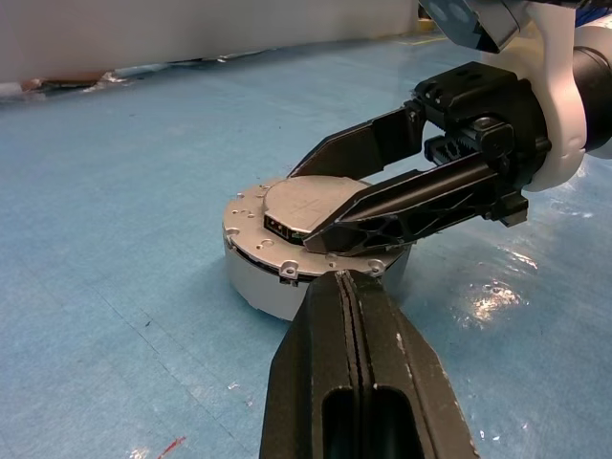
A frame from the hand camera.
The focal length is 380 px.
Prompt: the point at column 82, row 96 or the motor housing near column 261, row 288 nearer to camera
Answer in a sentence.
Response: Between the motor housing near column 261, row 288 and the point at column 82, row 96, the nearer to the camera turns out to be the motor housing near column 261, row 288.

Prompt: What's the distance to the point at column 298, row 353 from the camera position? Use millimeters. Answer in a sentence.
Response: Measured from the camera, the point at column 298, row 353 is 70 millimeters away.

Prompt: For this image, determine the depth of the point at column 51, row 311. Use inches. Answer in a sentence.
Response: From where the picture was taken, the point at column 51, row 311 is about 7.1 inches away.

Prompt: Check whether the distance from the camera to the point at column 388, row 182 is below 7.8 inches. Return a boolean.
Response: true

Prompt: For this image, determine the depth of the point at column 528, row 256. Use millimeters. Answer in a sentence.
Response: The range from the camera to the point at column 528, row 256 is 233 millimeters.

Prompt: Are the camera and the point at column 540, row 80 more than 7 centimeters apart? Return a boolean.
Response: true

